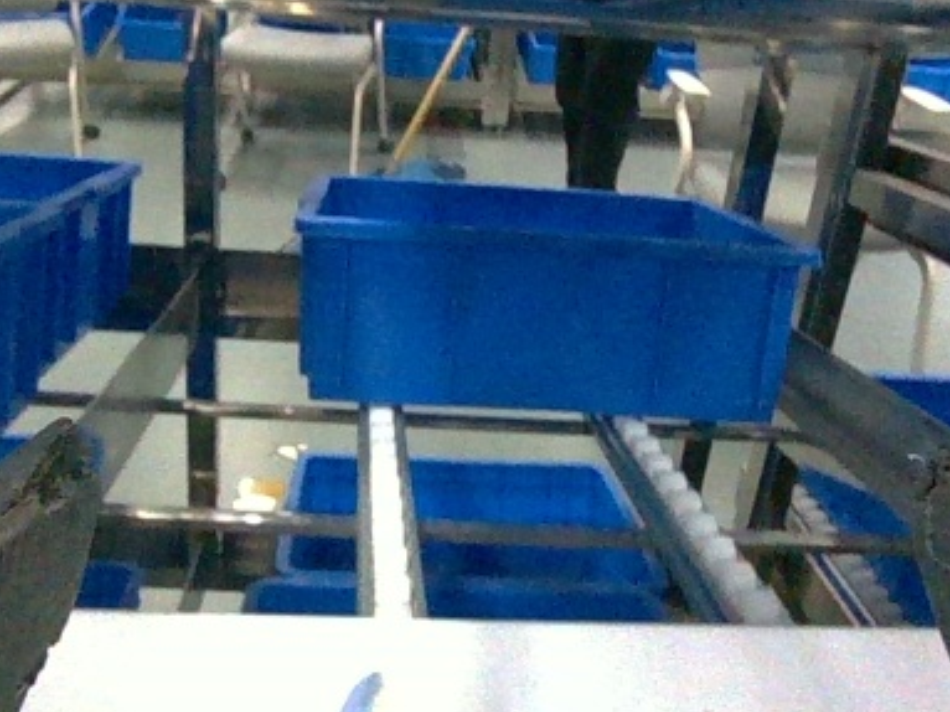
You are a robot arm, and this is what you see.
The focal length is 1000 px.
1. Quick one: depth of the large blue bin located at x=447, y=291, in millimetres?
approx. 868 mm
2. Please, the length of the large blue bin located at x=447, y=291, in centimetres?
approx. 44.1 cm
